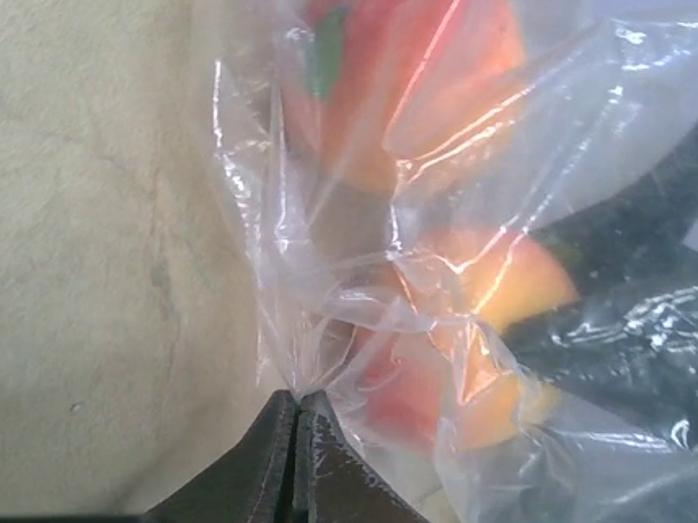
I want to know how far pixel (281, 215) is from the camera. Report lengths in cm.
about 17.3 cm
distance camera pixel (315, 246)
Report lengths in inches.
about 6.9 in
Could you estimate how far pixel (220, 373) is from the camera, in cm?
about 16.4 cm
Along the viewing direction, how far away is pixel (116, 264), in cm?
about 13.6 cm
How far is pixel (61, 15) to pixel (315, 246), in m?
about 0.082 m
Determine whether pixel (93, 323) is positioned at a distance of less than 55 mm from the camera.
no
